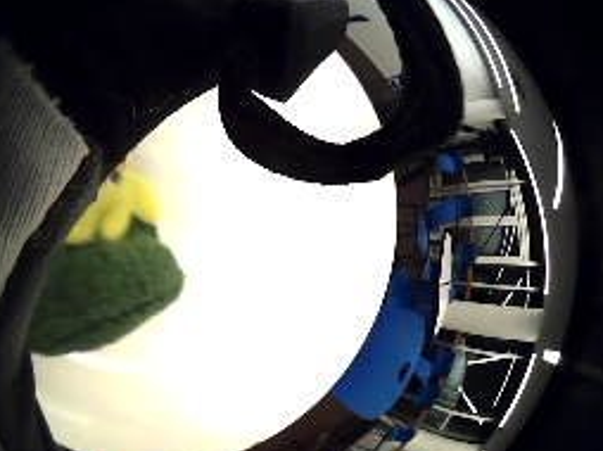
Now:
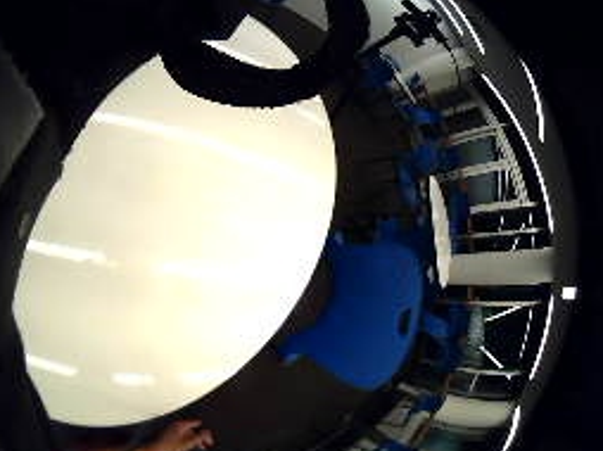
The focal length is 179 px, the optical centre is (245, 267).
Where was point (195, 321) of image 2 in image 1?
[296, 393]
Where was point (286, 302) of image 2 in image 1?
[342, 370]
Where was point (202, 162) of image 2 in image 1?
[331, 281]
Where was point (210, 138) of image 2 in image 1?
[338, 256]
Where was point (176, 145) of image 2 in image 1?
[318, 265]
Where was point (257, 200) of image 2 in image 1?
[350, 306]
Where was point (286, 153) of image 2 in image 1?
[373, 261]
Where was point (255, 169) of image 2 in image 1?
[355, 281]
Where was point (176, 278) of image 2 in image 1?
[295, 369]
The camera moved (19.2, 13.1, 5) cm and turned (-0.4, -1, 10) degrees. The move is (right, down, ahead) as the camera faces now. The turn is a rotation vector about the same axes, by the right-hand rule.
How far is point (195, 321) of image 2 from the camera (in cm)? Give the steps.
Same point in image 1: (296, 393)
Lens distortion: too large to triangulate
Depth ≈ 21.5 cm
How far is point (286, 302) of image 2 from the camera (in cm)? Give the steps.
Same point in image 1: (342, 370)
Lens distortion: too large to triangulate
Depth ≈ 28.0 cm
